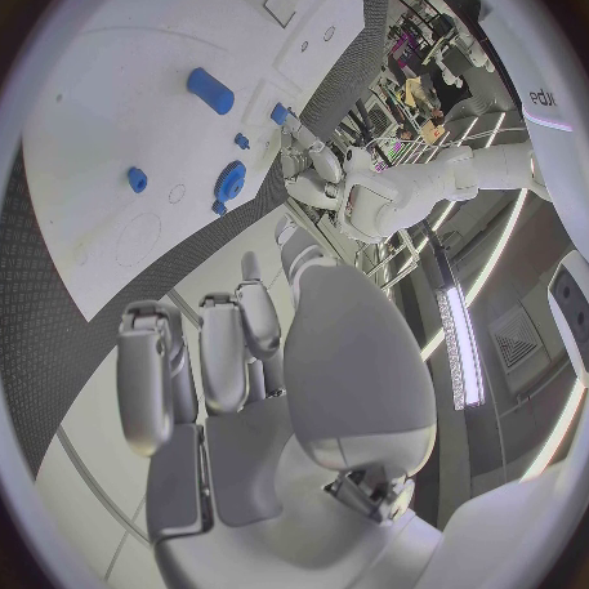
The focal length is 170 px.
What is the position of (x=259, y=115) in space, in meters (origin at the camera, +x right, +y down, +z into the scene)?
(-0.046, -0.191, 0.181)

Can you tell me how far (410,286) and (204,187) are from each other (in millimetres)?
2626

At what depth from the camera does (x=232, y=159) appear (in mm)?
221

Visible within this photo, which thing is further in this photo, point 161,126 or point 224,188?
point 224,188

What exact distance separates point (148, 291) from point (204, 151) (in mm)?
213

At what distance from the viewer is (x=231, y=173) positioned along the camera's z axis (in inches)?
8.91

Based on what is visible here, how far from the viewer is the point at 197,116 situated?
0.114m

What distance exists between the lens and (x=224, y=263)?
1.224m

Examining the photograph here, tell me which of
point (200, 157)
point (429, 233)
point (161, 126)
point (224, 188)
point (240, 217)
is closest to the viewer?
point (161, 126)

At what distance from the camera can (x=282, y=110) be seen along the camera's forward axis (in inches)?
7.64

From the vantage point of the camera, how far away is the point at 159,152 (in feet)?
0.347

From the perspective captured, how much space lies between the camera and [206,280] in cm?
112.7

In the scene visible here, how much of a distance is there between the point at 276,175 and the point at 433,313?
224.9 centimetres

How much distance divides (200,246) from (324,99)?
390 mm

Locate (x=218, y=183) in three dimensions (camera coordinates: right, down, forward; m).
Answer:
(-0.114, -0.133, 0.226)

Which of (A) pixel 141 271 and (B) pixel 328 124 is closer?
(A) pixel 141 271

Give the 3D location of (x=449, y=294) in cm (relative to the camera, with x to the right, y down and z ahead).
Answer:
(55.5, 0.2, 47.8)

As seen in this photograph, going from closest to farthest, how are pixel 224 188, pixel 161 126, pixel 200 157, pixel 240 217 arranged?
pixel 161 126, pixel 200 157, pixel 224 188, pixel 240 217

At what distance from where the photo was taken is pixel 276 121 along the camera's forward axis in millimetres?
202

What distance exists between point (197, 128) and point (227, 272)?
1.165 metres

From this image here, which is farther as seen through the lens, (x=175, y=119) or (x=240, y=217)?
(x=240, y=217)

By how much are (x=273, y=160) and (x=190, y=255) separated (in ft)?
0.819

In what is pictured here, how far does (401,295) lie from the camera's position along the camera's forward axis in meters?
2.101
